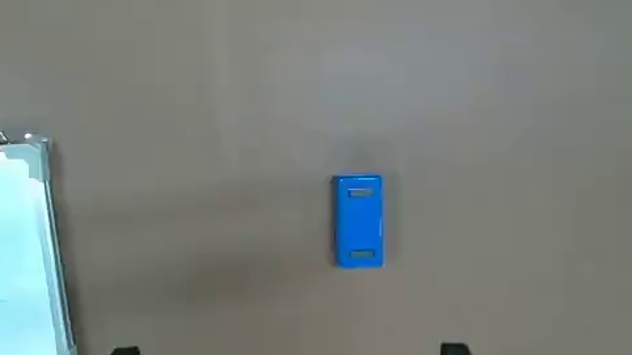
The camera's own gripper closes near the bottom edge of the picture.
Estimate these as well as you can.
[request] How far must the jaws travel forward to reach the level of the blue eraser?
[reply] 43.1 cm
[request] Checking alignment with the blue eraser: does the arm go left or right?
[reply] right
